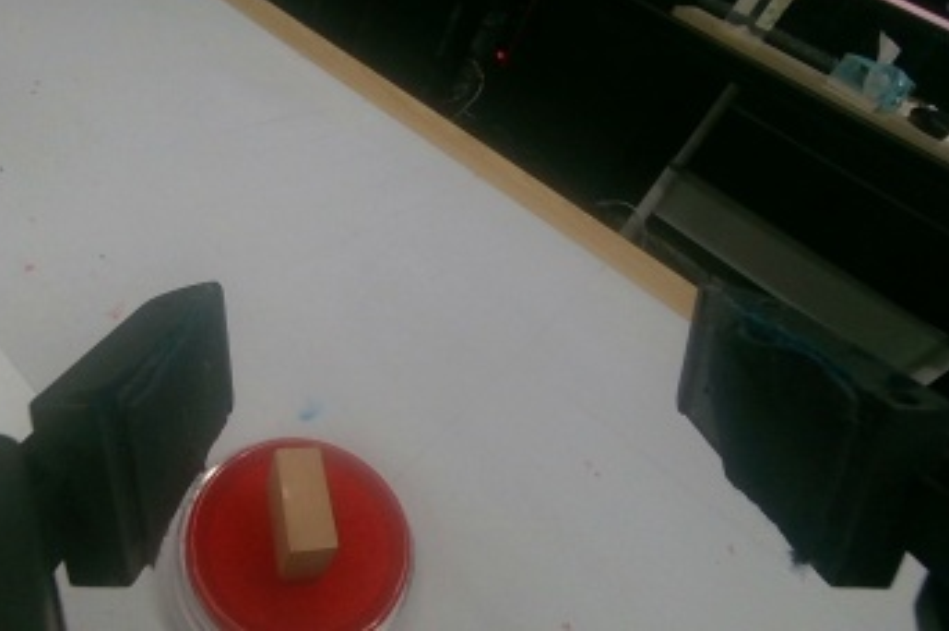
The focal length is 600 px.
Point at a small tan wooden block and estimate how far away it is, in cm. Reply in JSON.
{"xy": [300, 510], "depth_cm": 18.2}
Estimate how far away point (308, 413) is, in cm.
25.7
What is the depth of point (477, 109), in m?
1.93
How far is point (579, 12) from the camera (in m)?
1.64
